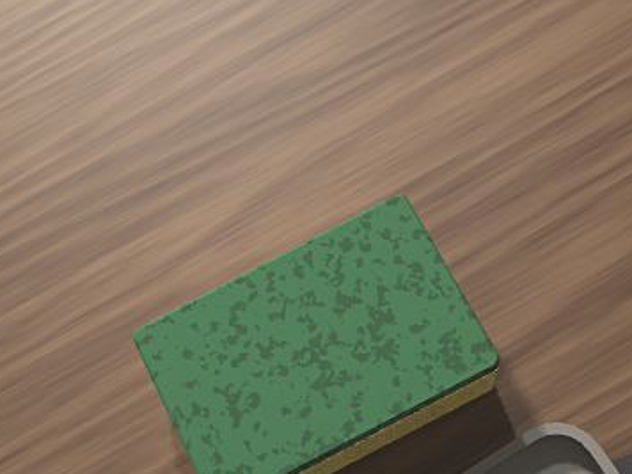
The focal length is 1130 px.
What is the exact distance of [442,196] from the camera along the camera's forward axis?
1.318ft

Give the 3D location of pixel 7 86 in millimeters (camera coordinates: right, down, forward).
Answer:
(-118, -58, 434)

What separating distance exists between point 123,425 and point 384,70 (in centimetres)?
15.9

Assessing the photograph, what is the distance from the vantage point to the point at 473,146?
0.407m

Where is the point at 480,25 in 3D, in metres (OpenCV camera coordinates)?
(0.060, -0.077, 0.421)

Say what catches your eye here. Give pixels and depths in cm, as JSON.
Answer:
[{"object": "sponge", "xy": [316, 357], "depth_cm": 34.7}]

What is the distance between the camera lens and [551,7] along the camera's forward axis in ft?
1.380

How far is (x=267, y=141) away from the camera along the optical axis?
1.363 ft

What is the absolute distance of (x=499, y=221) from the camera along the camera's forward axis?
39.7 cm

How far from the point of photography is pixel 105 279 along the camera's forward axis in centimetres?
40.4

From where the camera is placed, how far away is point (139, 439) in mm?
384

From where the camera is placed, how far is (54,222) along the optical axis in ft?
1.357
